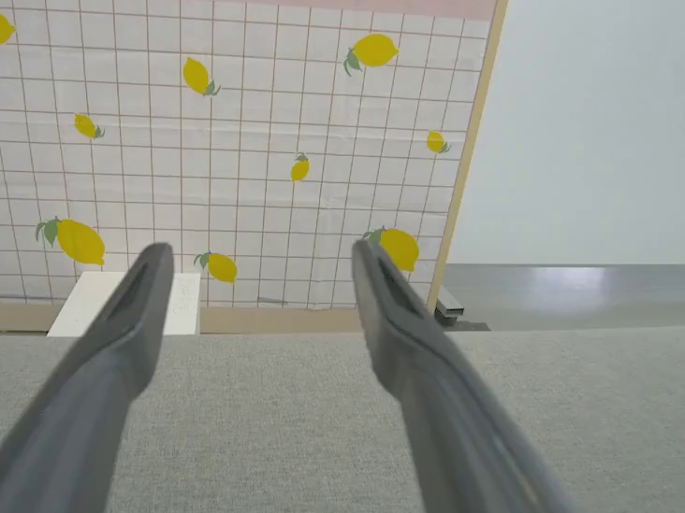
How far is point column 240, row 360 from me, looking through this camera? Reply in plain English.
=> 32.2 cm or so.
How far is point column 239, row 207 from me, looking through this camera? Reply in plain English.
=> 80.0 cm or so.
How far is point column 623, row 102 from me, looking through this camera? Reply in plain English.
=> 111.1 cm or so.
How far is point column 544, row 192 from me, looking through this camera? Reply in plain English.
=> 117.2 cm or so.
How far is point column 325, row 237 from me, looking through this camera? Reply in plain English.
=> 86.8 cm or so.
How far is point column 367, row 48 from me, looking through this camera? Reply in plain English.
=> 73.0 cm or so.
